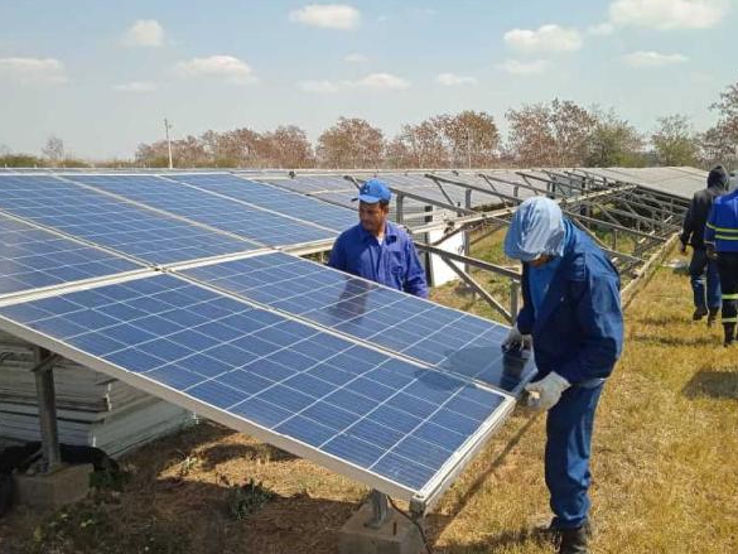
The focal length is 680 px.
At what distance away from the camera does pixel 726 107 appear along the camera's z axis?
46110mm

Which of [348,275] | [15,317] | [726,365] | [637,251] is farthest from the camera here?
[637,251]

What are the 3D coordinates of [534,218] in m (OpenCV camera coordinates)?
(0.89, -0.31, 3.64)

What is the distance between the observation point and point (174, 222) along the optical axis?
648 centimetres

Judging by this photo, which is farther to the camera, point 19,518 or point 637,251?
point 637,251

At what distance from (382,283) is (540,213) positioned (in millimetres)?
2323

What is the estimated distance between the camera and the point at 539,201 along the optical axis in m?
3.67

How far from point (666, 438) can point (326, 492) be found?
3045mm

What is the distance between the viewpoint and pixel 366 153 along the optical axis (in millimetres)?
51926

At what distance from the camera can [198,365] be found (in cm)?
361

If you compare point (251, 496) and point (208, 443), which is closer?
point (251, 496)

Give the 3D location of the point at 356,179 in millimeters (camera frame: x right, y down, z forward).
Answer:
(-247, -1914, 13416)

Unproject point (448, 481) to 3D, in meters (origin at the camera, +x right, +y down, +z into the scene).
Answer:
(0.37, 0.94, 3.10)

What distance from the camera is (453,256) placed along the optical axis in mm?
6489

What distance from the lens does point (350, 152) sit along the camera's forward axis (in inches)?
2043

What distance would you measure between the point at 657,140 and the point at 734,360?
52200 mm

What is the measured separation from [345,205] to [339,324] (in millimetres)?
5883

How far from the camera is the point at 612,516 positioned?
4.73 meters

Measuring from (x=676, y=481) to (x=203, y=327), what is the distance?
375 cm

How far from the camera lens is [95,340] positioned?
11.9 feet

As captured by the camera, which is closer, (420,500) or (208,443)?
(420,500)

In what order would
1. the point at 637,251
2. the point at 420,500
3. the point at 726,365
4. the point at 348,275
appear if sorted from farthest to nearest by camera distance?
the point at 637,251 → the point at 726,365 → the point at 348,275 → the point at 420,500

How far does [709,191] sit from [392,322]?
7645 mm
